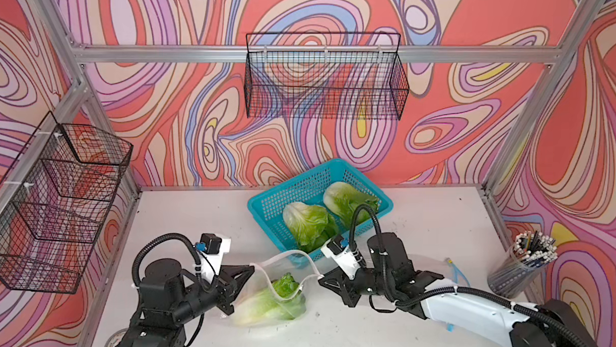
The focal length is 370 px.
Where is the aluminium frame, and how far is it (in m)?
(85, 84), 0.937 m
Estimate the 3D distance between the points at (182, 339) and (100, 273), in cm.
59.4
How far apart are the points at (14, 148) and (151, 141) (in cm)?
42.0
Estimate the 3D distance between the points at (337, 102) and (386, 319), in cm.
59.7
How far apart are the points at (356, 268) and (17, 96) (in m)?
0.772
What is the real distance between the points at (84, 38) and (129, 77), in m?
0.123
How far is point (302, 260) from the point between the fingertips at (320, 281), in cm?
6.3
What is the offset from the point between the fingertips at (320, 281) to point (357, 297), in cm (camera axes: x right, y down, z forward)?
7.6, 2.4, -6.6
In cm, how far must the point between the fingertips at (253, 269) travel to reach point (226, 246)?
10.8
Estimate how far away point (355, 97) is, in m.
1.026
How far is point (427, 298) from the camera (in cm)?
62.1
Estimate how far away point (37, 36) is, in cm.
81.4
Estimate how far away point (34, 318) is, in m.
0.801
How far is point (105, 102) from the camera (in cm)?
101.6
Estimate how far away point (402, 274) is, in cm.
70.3
